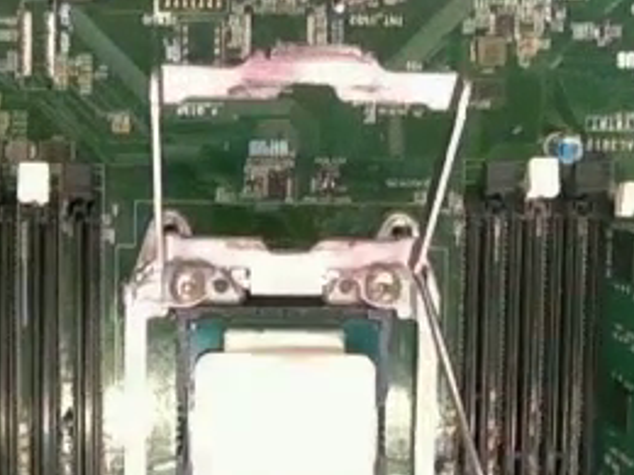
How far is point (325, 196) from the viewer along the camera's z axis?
236mm

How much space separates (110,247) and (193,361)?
0.034 metres

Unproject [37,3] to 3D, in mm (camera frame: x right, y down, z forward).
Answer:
(-67, -56, 224)

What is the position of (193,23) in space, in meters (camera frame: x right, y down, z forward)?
(-0.030, -0.052, 0.228)

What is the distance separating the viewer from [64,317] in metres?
0.231

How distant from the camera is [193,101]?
22.6 cm

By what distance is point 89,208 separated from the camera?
8.71 inches

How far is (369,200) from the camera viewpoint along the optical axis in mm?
238

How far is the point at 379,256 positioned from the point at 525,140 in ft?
0.151

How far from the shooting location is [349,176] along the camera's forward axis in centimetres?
23.7

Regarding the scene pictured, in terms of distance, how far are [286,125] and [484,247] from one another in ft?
0.184

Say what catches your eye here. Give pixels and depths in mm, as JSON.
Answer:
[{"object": "cpu", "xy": [281, 427], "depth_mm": 233}]

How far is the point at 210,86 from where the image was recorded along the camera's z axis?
8.84 inches

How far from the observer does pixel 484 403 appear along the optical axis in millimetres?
243

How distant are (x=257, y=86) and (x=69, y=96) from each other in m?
0.045
